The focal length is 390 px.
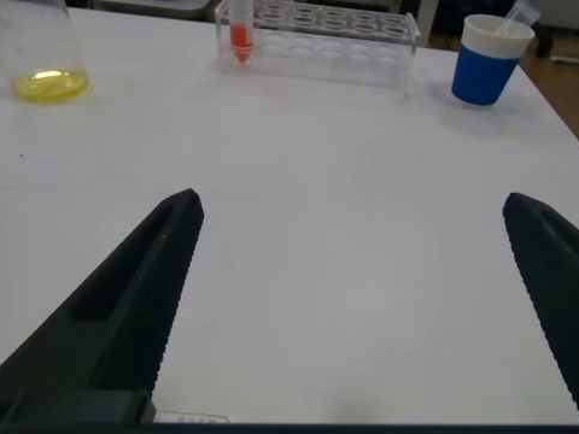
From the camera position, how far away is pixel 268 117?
437mm

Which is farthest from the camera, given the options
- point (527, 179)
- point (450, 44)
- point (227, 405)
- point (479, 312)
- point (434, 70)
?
point (450, 44)

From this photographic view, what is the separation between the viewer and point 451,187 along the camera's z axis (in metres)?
0.361

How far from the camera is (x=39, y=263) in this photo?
0.283 meters

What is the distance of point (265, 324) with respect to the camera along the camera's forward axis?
0.253m

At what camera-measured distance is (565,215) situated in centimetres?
33.9

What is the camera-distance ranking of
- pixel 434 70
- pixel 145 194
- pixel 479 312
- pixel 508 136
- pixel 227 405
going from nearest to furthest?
pixel 227 405 → pixel 479 312 → pixel 145 194 → pixel 508 136 → pixel 434 70

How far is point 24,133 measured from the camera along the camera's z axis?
1.294 feet

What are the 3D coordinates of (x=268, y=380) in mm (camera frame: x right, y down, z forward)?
(-12, 95, 228)

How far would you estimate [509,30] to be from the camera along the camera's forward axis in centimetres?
43.1

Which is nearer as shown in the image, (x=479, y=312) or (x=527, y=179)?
(x=479, y=312)

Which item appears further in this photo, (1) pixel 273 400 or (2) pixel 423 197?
(2) pixel 423 197

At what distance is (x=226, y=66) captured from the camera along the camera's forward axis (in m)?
0.522

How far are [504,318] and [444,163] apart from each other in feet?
0.593

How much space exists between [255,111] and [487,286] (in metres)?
0.301

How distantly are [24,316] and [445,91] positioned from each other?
0.504m

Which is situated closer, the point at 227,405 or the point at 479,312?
the point at 227,405

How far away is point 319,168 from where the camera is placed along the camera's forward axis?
373 mm

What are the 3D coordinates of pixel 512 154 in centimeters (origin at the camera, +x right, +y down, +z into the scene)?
(24.1, -6.7, 40.4)

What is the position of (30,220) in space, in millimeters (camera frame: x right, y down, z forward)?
(-195, 2, 312)

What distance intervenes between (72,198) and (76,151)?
0.068 m

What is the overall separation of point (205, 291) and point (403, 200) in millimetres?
186

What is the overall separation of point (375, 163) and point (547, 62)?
293.8 centimetres
